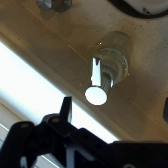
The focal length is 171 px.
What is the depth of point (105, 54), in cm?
25.7
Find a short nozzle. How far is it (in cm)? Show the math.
Position in the image: (96, 72)
Opposite edges: (95, 58), (95, 85)
Span in the image = 85 − 58 = 27 px
Physical span ≈ 3.3 cm
Depth = focal length × physical span / span in the image = 171 × 3.3 / 27 = 20.9 cm
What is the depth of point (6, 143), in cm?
9.1
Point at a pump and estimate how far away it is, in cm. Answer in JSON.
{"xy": [96, 96], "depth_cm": 20.8}
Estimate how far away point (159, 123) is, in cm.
44.0
